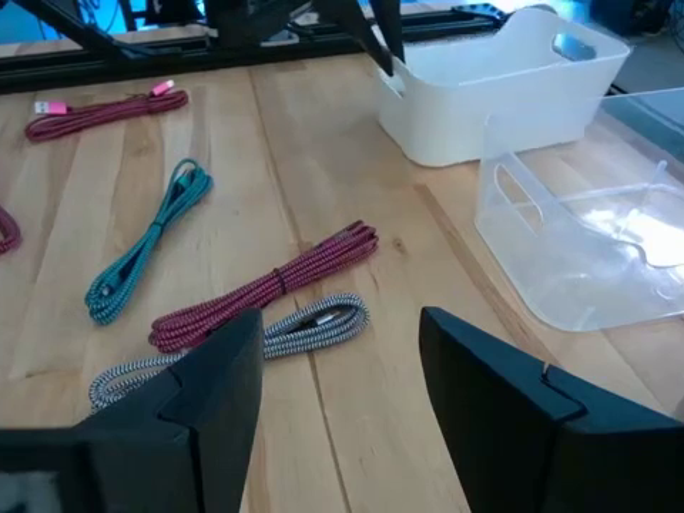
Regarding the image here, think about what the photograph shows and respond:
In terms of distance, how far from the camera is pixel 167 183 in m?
0.394

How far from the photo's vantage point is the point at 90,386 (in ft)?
0.771

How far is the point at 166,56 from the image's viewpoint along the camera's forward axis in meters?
0.548

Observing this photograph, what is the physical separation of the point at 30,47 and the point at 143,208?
1.431 feet

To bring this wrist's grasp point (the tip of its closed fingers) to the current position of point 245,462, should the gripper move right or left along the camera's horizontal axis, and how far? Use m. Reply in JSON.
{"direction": "left", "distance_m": 0.021}

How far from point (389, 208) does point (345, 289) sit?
0.094 meters

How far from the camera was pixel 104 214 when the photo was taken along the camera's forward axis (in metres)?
0.361

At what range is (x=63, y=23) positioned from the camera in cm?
49.3

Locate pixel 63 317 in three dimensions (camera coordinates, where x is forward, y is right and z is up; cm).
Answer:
(28.5, -17.9, -3.9)

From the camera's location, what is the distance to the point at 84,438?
1.30 inches

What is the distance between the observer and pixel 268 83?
0.540 meters

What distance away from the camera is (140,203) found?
1.223ft

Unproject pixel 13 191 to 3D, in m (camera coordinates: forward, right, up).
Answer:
(0.382, -0.286, 0.057)

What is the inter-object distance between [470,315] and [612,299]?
3.01 inches

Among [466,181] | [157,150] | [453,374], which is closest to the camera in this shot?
[453,374]

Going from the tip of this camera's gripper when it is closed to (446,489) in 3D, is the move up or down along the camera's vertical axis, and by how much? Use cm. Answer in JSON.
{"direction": "down", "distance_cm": 9.1}

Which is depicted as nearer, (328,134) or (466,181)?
(466,181)

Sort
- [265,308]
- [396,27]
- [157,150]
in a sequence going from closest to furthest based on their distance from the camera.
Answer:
[265,308] → [396,27] → [157,150]

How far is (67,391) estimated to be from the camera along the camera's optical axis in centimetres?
24.8

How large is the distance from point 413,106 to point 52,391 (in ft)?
1.047

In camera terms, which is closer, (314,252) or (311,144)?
(314,252)

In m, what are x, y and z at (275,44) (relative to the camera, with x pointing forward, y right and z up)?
(0.576, -0.084, 0.266)

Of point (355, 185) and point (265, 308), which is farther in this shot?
point (355, 185)

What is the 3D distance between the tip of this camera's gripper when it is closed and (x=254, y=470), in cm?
14.9

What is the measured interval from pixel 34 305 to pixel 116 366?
96 mm

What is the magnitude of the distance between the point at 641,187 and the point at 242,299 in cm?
33.3

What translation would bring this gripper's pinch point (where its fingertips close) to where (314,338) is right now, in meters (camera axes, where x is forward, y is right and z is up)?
(0.161, -0.019, -0.030)
